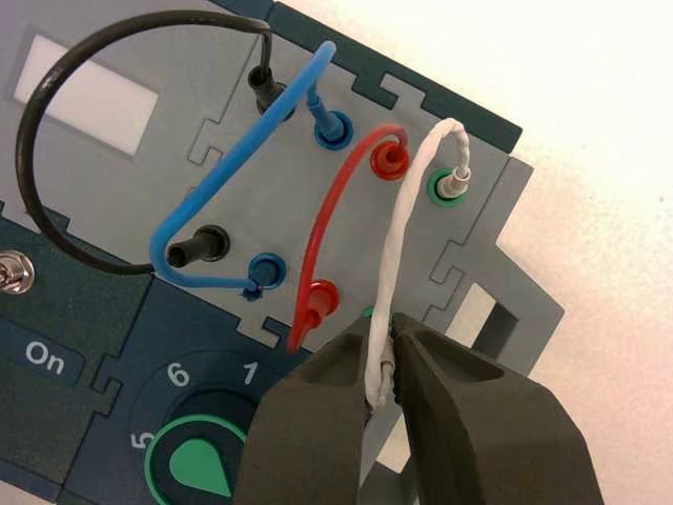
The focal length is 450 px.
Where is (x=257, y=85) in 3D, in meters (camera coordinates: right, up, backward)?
(-0.023, 0.049, -0.132)

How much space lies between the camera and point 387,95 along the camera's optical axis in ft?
0.517

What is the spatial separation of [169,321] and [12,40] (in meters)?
0.115

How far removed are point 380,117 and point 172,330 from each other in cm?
11.2

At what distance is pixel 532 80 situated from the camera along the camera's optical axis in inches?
9.23

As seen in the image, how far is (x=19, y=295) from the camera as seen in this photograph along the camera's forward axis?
0.178 metres

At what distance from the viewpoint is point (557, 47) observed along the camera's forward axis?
23.1 centimetres

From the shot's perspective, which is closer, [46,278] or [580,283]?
[46,278]

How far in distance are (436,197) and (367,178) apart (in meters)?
0.026

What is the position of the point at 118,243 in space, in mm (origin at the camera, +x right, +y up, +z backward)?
(-82, 3, -172)

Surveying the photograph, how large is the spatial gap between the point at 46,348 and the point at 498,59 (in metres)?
0.251

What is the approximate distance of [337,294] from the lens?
0.168 meters

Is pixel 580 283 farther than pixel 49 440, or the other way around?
pixel 580 283

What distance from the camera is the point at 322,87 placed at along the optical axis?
15.9 cm

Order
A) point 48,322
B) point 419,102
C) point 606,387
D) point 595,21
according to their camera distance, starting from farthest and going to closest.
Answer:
point 606,387, point 595,21, point 48,322, point 419,102

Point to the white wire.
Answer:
[400,225]

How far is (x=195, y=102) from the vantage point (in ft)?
0.536

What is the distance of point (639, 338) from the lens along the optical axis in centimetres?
24.8
